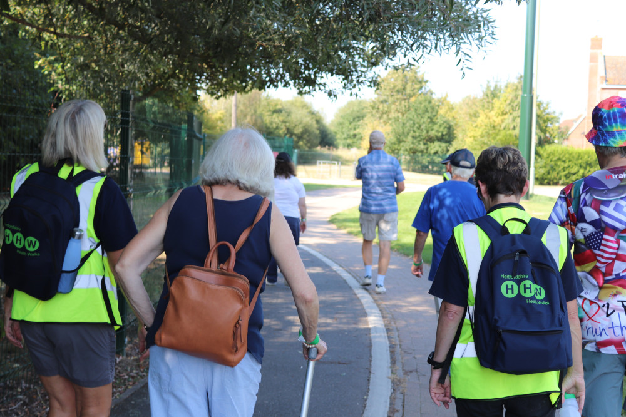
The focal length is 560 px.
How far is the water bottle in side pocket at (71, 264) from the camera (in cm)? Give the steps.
Edges: (79, 228), (64, 293)
Physical size: about 30.7 cm
Size in pixels = sqrt((79 - 64)^2 + (293 - 228)^2) = 67 px
Distance = focal length * physical size / size in pixels = 560 * 30.7 / 67 = 256.6 cm
